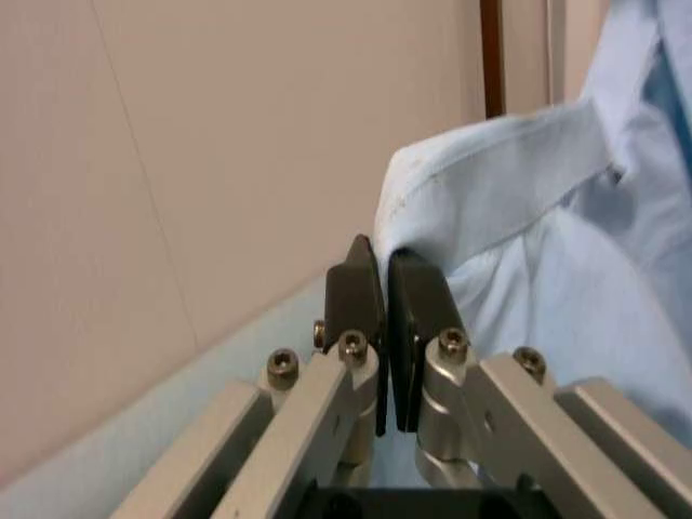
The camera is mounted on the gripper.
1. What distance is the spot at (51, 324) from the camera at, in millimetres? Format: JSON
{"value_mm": 351}
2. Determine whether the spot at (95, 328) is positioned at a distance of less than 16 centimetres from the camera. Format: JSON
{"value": false}
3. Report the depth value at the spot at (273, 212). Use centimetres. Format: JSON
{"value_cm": 49.6}
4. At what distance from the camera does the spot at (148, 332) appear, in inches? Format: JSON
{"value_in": 15.9}
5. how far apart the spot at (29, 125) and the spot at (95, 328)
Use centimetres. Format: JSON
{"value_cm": 15.7}
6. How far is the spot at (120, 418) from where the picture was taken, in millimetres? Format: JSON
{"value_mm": 395}
